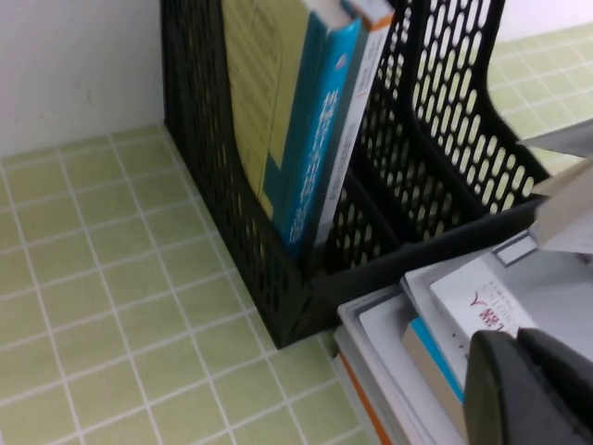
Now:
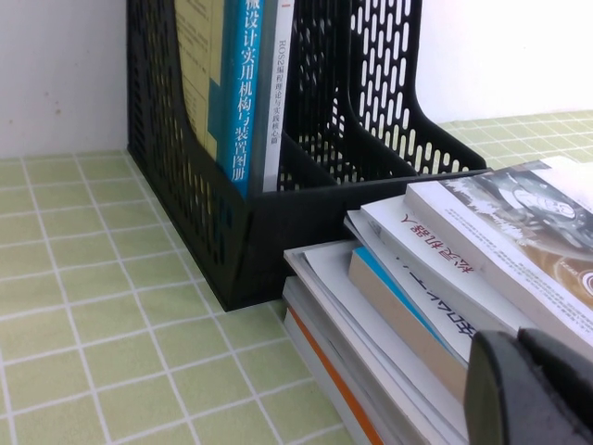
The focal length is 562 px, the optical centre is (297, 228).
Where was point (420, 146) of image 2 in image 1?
[483, 136]
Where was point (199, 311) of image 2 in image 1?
[253, 350]
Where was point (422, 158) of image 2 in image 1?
[483, 151]
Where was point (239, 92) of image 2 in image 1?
[303, 184]
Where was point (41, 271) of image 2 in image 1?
[99, 311]
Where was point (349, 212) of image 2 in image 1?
[407, 275]
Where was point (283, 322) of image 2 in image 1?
[332, 359]
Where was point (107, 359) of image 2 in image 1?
[173, 418]
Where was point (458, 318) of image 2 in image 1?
hidden
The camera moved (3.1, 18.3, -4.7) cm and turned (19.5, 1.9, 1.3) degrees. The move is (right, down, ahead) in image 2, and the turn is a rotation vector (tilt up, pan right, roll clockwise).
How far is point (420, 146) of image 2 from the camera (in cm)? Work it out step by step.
Same point in image 1: (483, 136)
Lens distortion: small
With the camera's turn undone = (483, 136) rotated by (-19.5, -1.9, -1.3) degrees = (463, 325)
Disparity in y = 325 - 146 = 179 px
Pixels from centre = 325 - 228 = 97 px
Depth = (focal length * move down - pixels from centre * move ahead) / disparity = (562 * 18.3 - 97 * (-4.7)) / 179 = (10284.6 - (-455.9)) / 179 = 10740.5 / 179 = 60.0 cm
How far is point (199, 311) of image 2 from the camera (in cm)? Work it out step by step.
Same point in image 1: (253, 350)
Lens distortion: small
With the camera's turn undone = (253, 350) rotated by (-19.5, -1.9, -1.3) degrees = (232, 578)
Disparity in y = 578 - 311 = 267 px
Pixels from centre = 578 - 228 = 350 px
Depth = (focal length * move down - pixels from centre * move ahead) / disparity = (562 * 18.3 - 350 * (-4.7)) / 267 = (10284.6 - (-1645)) / 267 = 11929.6 / 267 = 44.7 cm
